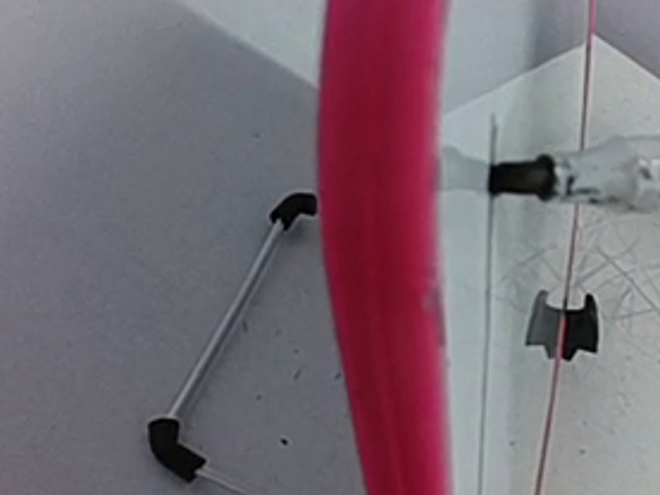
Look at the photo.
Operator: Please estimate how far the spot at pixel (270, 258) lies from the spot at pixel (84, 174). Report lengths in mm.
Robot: That's roughly 96 millimetres.
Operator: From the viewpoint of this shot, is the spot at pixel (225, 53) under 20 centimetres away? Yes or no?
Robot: No.
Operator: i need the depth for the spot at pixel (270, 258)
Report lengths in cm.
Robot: I'd say 37.9 centimetres.
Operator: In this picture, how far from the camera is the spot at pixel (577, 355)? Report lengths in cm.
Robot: 41.2 centimetres.
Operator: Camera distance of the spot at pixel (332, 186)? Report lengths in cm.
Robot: I'd say 4.6 centimetres.
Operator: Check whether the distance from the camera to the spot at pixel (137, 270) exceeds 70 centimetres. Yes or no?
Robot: No.
